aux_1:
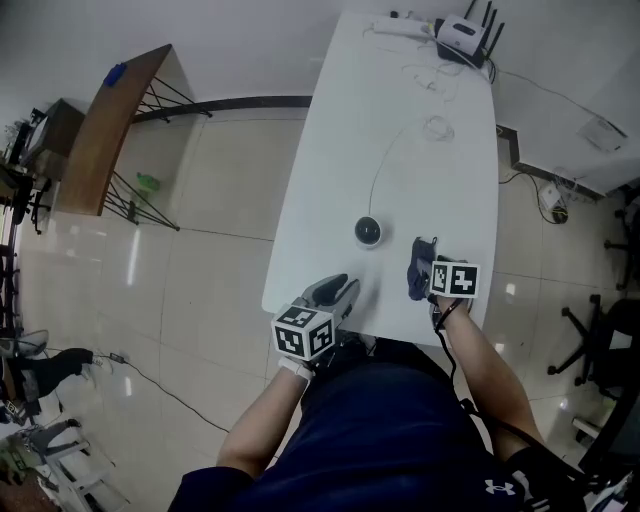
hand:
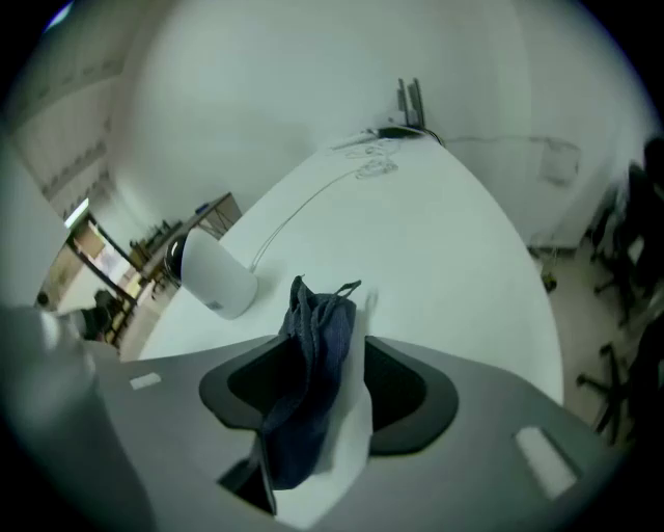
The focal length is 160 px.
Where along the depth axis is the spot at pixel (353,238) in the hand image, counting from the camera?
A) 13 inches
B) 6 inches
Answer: B
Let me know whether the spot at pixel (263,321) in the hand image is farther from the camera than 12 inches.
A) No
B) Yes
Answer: A
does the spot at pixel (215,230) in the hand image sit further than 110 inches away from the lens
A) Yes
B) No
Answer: B
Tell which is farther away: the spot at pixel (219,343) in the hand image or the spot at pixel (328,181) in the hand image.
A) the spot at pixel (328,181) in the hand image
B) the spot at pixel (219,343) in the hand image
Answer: A
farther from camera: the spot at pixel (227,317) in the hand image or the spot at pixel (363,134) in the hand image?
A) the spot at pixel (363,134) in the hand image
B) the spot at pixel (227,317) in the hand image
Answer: A
